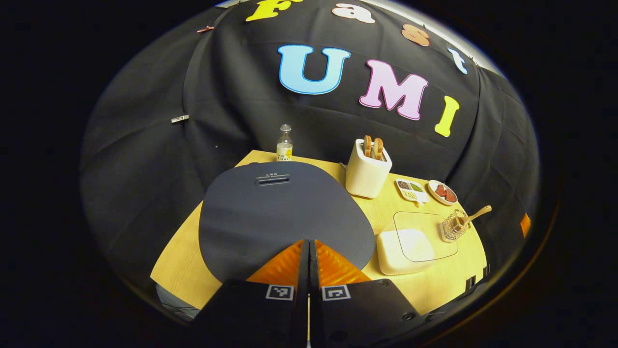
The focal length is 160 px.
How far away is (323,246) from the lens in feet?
0.440

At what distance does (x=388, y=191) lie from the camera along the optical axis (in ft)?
1.937

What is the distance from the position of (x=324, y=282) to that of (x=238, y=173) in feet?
0.670

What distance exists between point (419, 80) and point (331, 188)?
0.822 m

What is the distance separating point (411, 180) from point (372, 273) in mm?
614

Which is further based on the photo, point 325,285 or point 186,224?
point 186,224

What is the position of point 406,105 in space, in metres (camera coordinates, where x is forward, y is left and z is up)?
(0.582, -0.483, 0.404)

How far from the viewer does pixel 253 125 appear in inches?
27.51

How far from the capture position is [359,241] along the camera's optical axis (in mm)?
154

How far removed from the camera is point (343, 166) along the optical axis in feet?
2.350

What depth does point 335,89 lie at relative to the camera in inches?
23.20

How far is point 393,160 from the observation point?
0.766 meters

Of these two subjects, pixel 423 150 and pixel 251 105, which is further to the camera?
pixel 423 150

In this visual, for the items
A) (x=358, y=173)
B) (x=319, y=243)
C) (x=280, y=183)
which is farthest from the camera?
(x=358, y=173)

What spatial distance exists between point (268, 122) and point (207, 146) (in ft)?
1.351

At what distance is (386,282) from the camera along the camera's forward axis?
6.2cm

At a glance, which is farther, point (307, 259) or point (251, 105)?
point (251, 105)

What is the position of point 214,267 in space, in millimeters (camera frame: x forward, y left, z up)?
(110, 98, -107)

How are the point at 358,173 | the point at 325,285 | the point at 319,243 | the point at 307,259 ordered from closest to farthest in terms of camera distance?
the point at 325,285
the point at 307,259
the point at 319,243
the point at 358,173

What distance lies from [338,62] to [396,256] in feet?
2.714

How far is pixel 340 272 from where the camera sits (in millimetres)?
90

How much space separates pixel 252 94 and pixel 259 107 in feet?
0.272

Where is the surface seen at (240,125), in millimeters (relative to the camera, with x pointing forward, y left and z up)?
(703, 357, 299)
